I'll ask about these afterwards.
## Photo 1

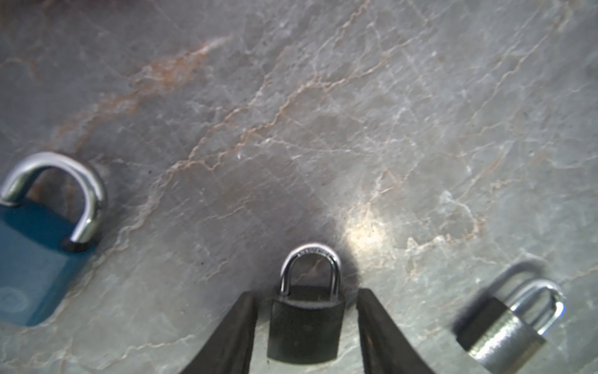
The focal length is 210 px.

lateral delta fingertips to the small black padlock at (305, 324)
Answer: right 0.2 centimetres
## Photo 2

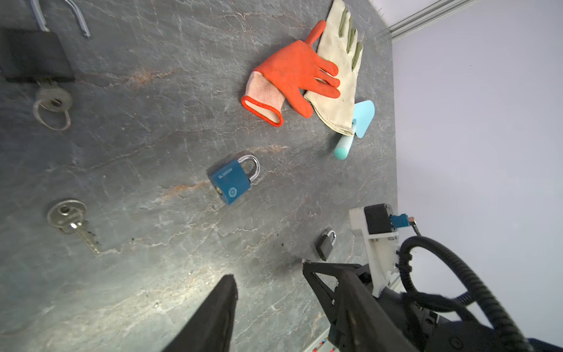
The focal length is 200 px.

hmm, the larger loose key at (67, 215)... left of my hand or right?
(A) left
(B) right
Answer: A
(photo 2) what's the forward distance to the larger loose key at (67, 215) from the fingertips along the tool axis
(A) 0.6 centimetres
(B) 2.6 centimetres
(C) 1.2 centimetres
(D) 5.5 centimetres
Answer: D
